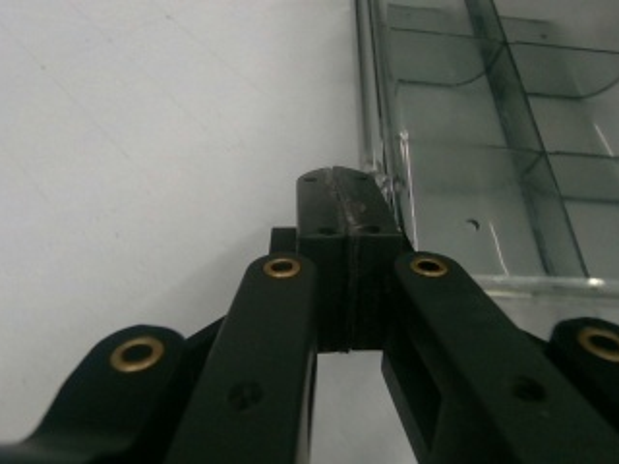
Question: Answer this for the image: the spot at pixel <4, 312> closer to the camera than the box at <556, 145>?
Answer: yep

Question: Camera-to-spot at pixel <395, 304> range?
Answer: It's 7.7 centimeters away.

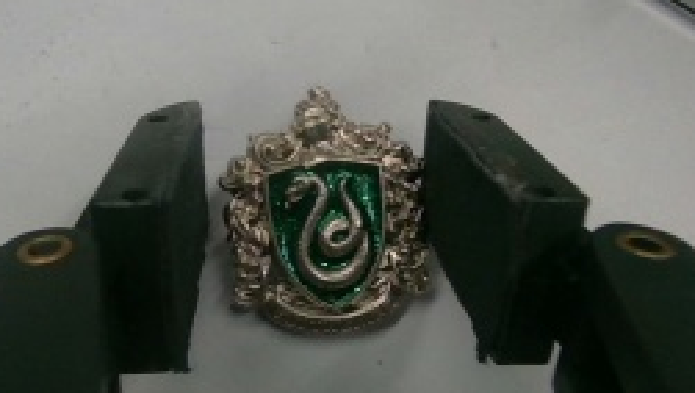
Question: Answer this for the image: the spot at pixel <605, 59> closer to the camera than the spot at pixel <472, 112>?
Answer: nope

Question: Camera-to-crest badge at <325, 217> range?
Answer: It's 9.1 centimeters away.

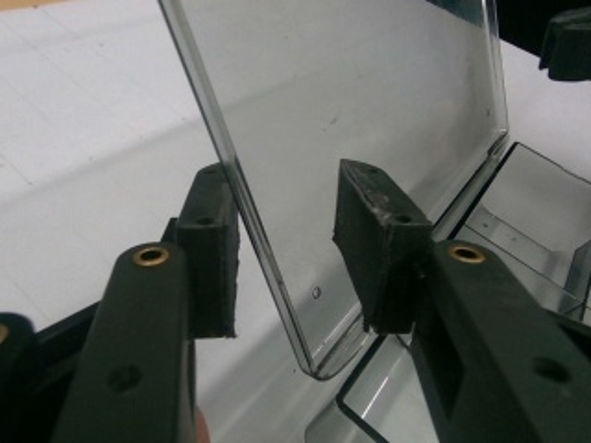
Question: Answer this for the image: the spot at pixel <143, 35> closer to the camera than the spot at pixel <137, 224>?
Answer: nope

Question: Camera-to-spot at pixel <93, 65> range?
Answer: It's 23.7 centimeters away.

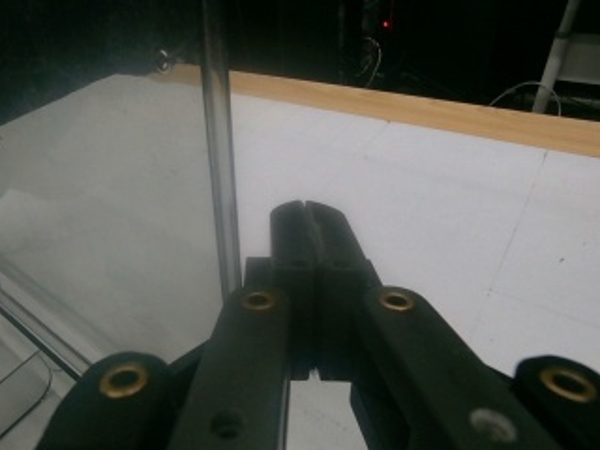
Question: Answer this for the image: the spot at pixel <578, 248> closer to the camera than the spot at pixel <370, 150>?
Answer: yep

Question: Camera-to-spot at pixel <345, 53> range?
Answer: It's 171.7 centimeters away.

